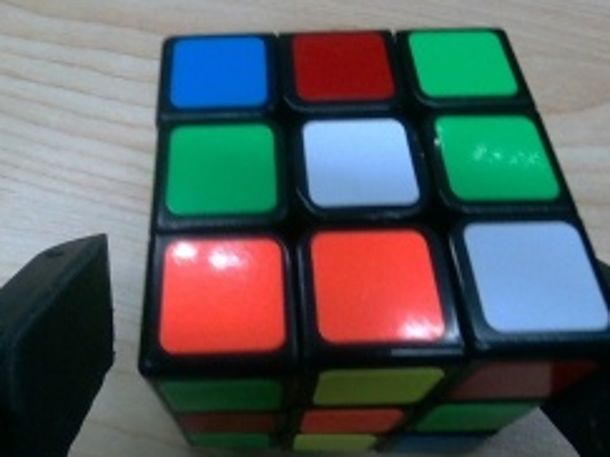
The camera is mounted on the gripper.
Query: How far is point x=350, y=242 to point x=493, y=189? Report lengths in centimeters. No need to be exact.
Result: 2 centimeters.
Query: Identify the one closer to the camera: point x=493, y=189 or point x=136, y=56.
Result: Point x=493, y=189.
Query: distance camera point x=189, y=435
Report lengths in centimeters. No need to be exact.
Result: 9 centimeters.
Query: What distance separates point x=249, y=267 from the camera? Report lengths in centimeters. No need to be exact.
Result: 6 centimeters.
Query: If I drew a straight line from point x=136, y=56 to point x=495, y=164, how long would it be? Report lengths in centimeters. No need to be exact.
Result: 13 centimeters.
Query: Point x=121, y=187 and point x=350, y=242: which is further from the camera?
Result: Point x=121, y=187.
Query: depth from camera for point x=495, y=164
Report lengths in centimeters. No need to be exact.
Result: 7 centimeters.
